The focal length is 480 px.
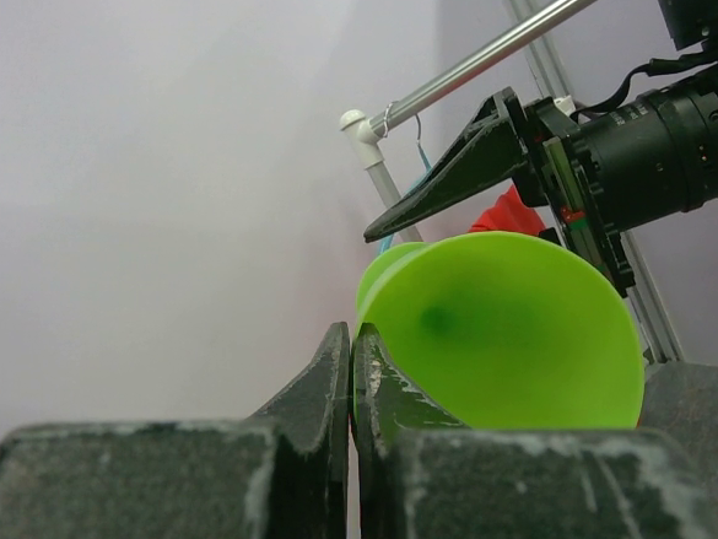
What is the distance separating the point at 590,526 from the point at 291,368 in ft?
1.81

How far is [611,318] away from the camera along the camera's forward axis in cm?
12.9

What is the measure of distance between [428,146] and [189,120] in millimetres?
313

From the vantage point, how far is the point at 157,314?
1.686ft

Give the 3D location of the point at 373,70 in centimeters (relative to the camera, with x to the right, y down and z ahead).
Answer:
(1.9, -26.3, 63.2)

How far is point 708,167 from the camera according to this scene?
19.9 cm

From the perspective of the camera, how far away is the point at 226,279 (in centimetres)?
54.2

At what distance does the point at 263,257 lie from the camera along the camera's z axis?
0.56 meters

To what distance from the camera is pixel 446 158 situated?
0.25m

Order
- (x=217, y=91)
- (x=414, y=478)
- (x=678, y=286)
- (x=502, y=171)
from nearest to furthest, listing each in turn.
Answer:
(x=414, y=478) < (x=502, y=171) < (x=217, y=91) < (x=678, y=286)

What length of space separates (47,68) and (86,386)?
326mm

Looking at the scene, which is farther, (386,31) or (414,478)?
(386,31)

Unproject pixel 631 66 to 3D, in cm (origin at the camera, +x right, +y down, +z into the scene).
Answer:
(38.1, -28.3, 66.0)

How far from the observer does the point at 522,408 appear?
0.16m

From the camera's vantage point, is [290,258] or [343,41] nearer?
[290,258]

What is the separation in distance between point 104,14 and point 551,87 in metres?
0.63

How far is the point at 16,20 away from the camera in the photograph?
47.5 centimetres

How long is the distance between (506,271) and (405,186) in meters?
0.51

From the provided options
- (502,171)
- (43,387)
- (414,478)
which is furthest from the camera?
(43,387)

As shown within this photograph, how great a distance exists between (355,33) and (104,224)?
39.0 centimetres

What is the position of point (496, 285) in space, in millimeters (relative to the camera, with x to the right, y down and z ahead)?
(44, 5, 155)

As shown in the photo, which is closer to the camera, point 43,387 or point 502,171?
point 502,171

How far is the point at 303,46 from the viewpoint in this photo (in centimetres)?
59.6
